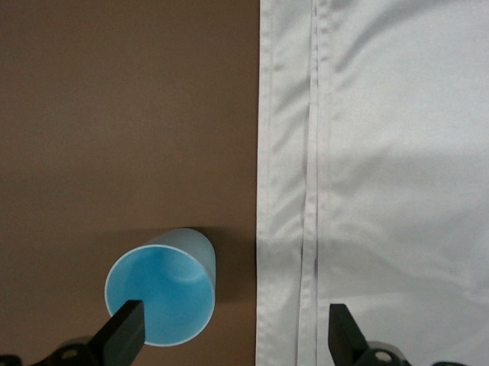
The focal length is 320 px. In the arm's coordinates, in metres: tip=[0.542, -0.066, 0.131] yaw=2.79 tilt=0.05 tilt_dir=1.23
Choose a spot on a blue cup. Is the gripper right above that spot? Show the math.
Blue cup: at (160, 296)
Spot straight below the gripper: (246, 243)
Gap right in the image: about -0.075 m
Gap up in the image: about -0.039 m
Image right, in the arm's axes = (cos(yaw), sin(yaw)) = (cos(2.79), sin(2.79)) = (-0.939, 0.344)
Image up, in the arm's axes = (-sin(yaw), cos(yaw)) = (-0.344, -0.939)
Move = gap right * image right + gap up * image up = -0.075 * (-0.939, 0.344) + (-0.039) * (-0.344, -0.939) = (0.084, 0.011) m
Goal = tip + move = (0.542, -0.066) + (0.084, 0.011) = (0.626, -0.055) m
Distance to move = sqrt(0.084^2 + 0.011^2) = 0.085 m
Lined up (within 0.02 m)? 0.085 >= 0.02, so no
